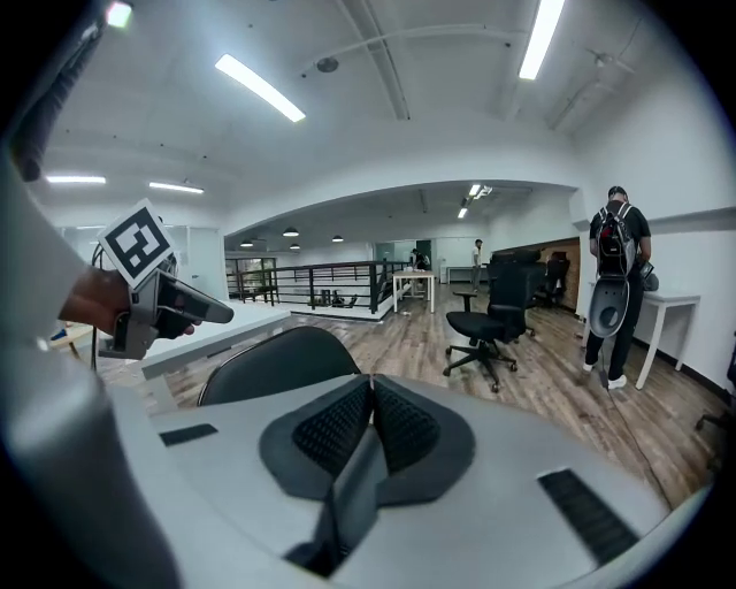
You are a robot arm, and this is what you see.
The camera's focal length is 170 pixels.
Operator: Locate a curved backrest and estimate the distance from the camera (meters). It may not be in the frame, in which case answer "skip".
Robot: (277, 367), 0.3 metres
